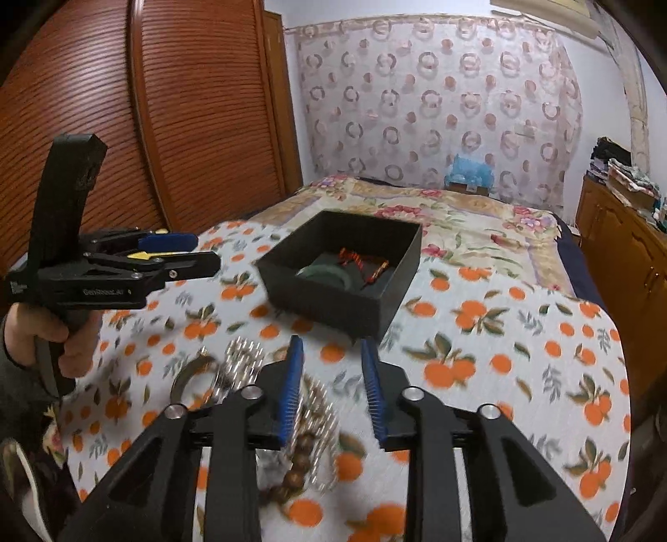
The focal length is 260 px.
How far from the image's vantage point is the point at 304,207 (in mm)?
1149

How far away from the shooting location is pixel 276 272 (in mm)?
228

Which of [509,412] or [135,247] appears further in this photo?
[135,247]

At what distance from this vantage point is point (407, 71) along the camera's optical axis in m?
1.391

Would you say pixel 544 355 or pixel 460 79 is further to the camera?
pixel 460 79

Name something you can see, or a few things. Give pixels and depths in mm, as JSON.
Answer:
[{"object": "black box", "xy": [325, 300], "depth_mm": 215}]

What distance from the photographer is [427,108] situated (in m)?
1.512

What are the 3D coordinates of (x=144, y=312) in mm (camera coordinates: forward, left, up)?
(290, 265, -43)

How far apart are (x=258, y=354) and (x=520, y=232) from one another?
115.6cm

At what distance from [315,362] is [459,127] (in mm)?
2019

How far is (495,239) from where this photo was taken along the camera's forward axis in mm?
859

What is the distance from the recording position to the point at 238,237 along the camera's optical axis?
1.380 ft

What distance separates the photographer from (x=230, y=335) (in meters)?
0.244

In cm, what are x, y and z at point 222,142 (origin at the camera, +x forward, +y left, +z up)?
(94.1, 48.3, 61.1)

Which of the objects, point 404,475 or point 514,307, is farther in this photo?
point 514,307

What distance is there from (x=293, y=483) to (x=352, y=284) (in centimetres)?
20.7

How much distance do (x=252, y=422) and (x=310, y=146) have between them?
2.454m

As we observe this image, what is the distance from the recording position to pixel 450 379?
178mm
